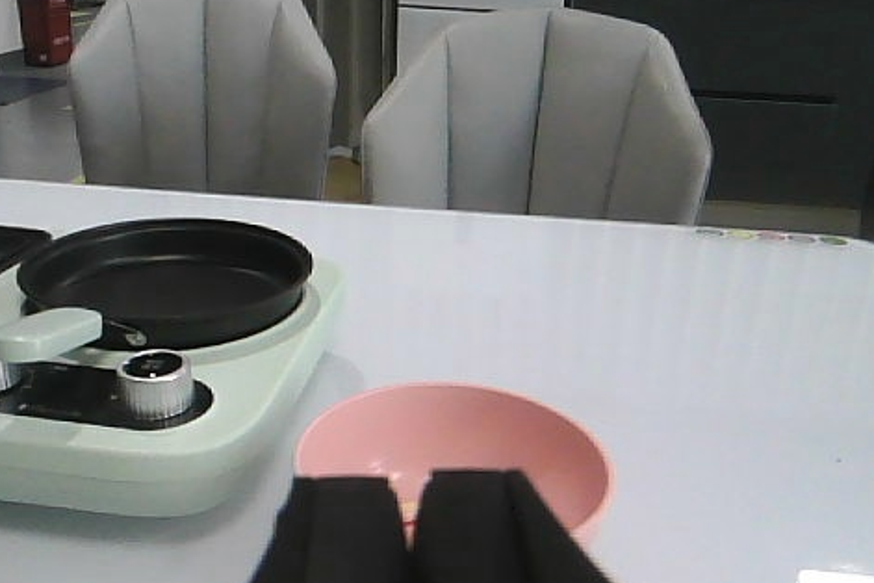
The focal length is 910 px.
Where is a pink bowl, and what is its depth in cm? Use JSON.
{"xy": [399, 433], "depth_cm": 42.9}
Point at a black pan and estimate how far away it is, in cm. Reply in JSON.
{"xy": [184, 281], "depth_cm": 56.4}
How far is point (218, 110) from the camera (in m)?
1.799
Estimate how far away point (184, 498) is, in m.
0.390
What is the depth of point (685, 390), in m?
0.576
